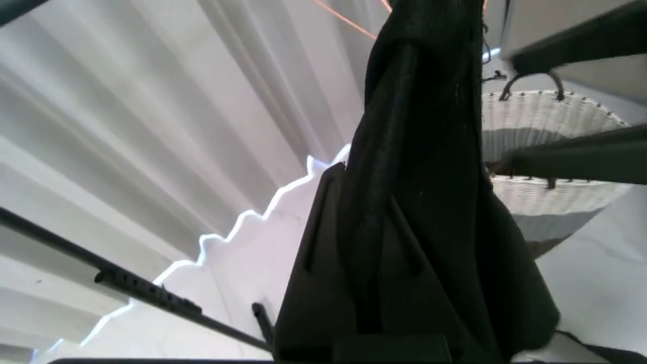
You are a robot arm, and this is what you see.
depth reading for the spot at pixel [246, 135] (centimeters) = 109.0
nearest to cam (the spot at pixel [94, 58]|the spot at pixel [605, 93]) = spot at pixel [94, 58]
the spot at pixel [278, 291] camera range (centimeters) = 128.0
the spot at pixel [293, 243] farther than the spot at pixel [202, 177] by (centimeters) = 24.2
the spot at pixel [37, 83] depth (from camera) (centimeters) = 75.9
est. distance the spot at pixel [246, 135] to the spot at pixel [94, 58] (centimeters) = 45.4
